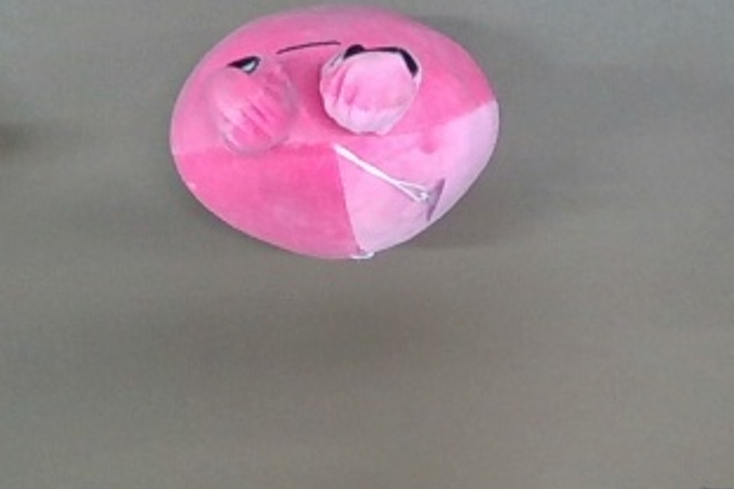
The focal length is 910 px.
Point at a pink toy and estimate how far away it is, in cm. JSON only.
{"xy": [332, 125], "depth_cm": 46.7}
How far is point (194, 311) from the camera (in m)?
0.640
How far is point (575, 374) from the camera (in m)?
0.641
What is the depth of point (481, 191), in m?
0.623
